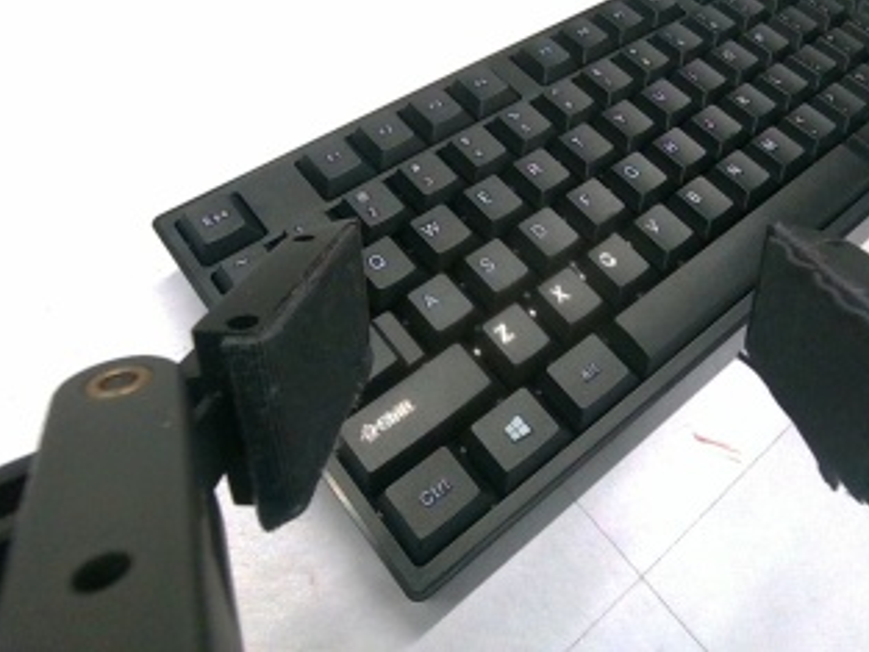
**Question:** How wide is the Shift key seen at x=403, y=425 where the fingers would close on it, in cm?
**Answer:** Best guess: 1.7 cm.

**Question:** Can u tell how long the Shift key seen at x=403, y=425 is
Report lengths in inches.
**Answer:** My estimate is 1.5 in.

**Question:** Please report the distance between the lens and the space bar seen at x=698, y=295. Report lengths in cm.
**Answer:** The space bar seen at x=698, y=295 sits about 16.7 cm away.

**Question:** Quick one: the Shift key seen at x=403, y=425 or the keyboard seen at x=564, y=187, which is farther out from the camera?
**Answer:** The keyboard is the farther one.

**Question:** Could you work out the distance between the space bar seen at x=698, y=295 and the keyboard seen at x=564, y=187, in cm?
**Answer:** About 5.2 cm.

